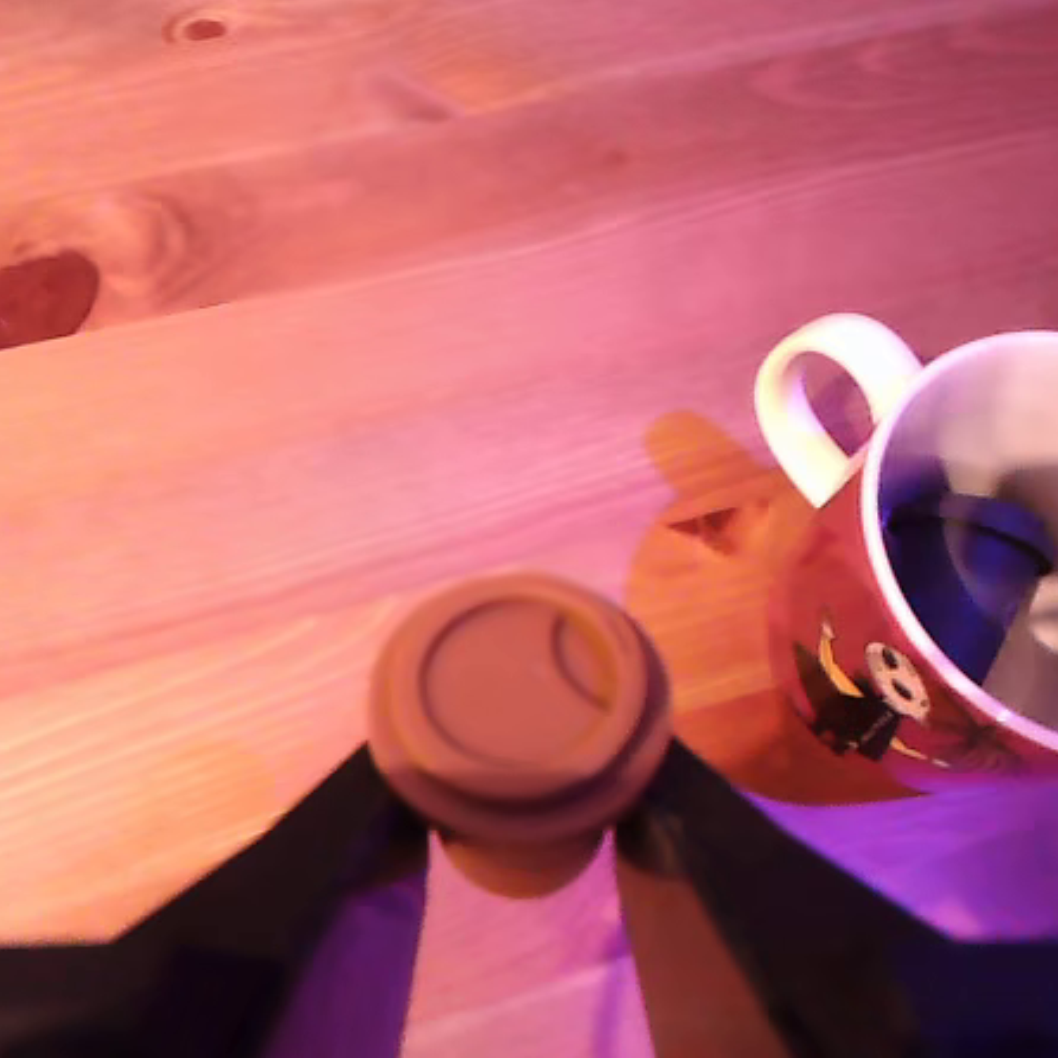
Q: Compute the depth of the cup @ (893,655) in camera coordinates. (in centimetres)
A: Approximately 19.3 centimetres.
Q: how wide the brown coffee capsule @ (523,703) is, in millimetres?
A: Approximately 30 millimetres.
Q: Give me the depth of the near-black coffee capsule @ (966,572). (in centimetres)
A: Approximately 23.6 centimetres.
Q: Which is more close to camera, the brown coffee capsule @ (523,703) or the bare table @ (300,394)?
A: The brown coffee capsule.
